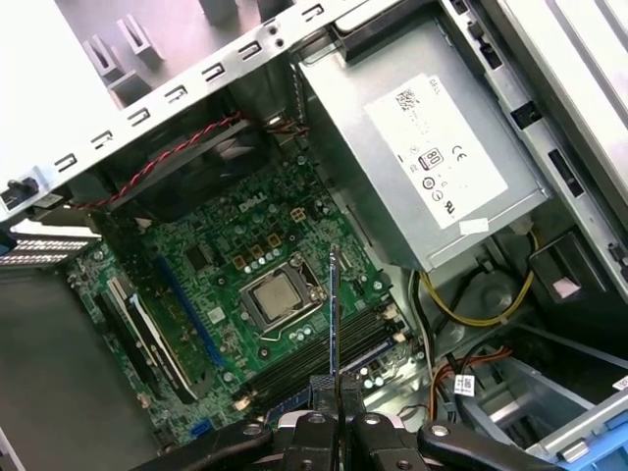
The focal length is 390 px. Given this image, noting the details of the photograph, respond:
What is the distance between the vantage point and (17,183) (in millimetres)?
191

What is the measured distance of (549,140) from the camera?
198 mm

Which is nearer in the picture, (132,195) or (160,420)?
(132,195)

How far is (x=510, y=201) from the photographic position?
0.207 m

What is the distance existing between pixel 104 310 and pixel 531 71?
1.186 feet

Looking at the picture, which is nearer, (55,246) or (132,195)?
(132,195)

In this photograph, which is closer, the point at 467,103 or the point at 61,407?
the point at 467,103

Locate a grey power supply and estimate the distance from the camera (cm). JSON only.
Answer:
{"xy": [432, 166], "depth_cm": 20.9}

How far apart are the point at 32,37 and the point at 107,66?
9.0cm

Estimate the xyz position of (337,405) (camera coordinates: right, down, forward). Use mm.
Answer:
(8, 56, 131)

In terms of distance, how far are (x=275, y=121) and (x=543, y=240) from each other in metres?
0.217

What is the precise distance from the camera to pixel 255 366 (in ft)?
1.140

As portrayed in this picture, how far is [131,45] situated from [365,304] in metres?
0.313

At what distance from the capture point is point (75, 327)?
330 mm

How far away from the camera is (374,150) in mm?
210

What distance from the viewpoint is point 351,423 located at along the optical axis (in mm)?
113

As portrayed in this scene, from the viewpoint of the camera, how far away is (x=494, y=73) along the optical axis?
7.87 inches

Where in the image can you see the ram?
[334,304]

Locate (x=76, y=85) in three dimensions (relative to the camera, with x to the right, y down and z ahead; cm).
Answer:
(-22.6, -14.7, 36.9)
